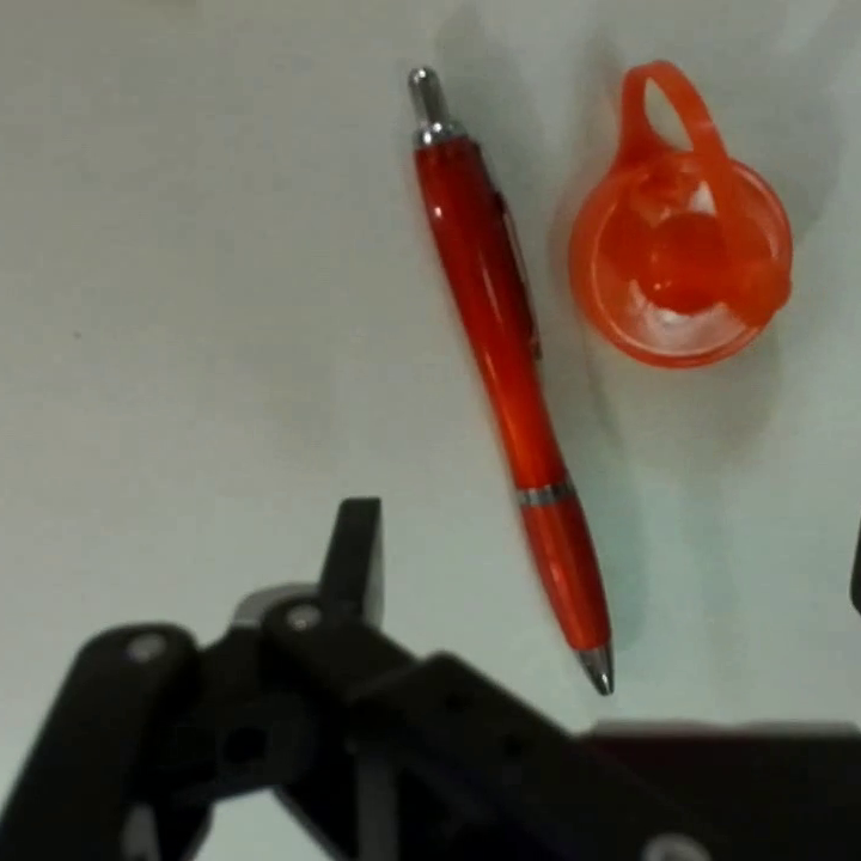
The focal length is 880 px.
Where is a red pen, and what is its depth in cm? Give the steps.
Location: (512, 371)
Endpoints: (422, 68), (613, 686)
Span in pixels = sqrt((613 - 422)**2 + (686 - 68)**2) = 647 px
Physical span ~ 13.8 cm
Distance from the camera = focal length * physical span / span in pixels = 880 * 13.8 / 647 = 18.8 cm
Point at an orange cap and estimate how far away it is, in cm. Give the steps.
Location: (681, 270)
Endpoints: (573, 294), (745, 165)
Span in pixels = sqrt((745 - 573)**2 + (294 - 165)**2) = 215 px
Physical span ~ 3.8 cm
Distance from the camera = focal length * physical span / span in pixels = 880 * 3.8 / 215 = 15.6 cm
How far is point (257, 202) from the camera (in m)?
0.167
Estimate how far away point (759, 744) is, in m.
0.095
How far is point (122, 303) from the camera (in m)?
0.171
